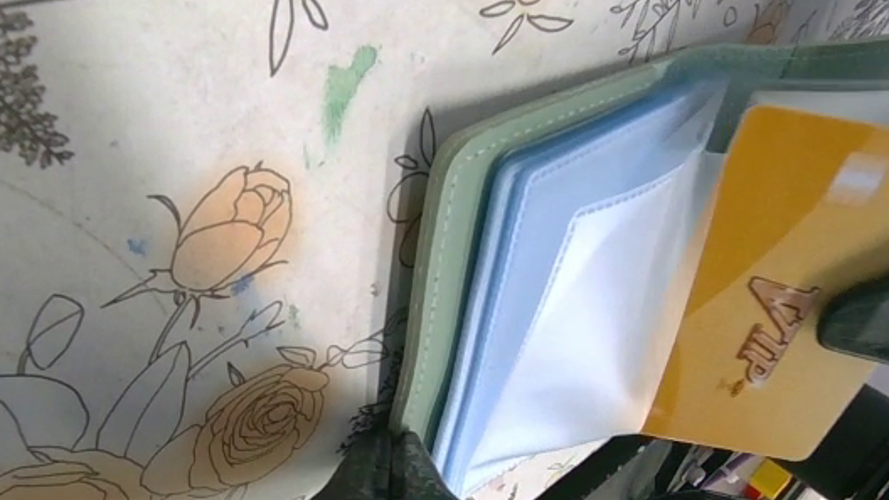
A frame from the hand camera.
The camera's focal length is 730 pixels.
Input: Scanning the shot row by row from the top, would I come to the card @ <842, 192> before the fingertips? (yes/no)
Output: Yes.
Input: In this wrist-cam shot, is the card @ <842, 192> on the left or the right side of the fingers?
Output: Right.
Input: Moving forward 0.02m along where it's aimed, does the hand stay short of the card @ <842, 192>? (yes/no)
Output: Yes.
